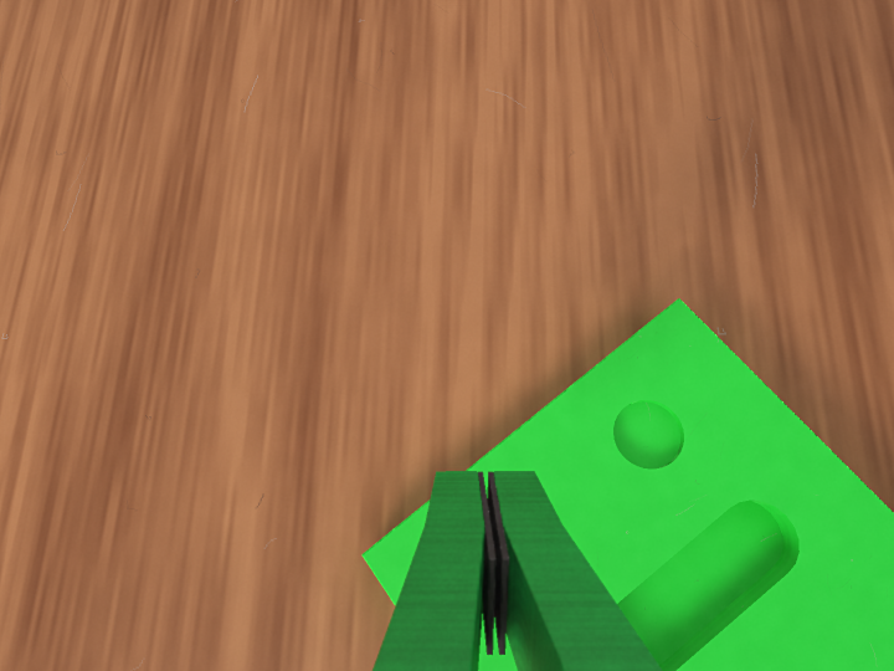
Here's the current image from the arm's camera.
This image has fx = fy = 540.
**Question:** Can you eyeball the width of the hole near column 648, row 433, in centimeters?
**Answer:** 2.1

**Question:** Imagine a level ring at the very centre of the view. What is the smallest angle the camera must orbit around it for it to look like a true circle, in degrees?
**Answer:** 16

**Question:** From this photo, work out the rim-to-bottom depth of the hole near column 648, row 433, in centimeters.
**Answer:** 0.4

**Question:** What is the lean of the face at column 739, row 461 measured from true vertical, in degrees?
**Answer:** 90

